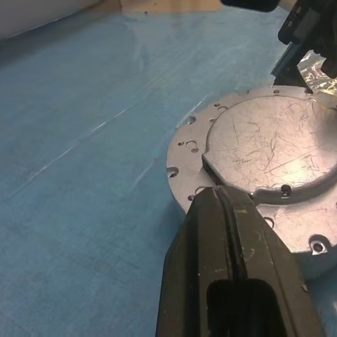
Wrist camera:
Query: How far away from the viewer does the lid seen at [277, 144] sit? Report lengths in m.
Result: 0.115m
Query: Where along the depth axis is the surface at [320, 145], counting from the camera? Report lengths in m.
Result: 0.109m
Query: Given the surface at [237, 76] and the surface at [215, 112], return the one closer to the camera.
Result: The surface at [215, 112]
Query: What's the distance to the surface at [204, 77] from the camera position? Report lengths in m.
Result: 0.296m
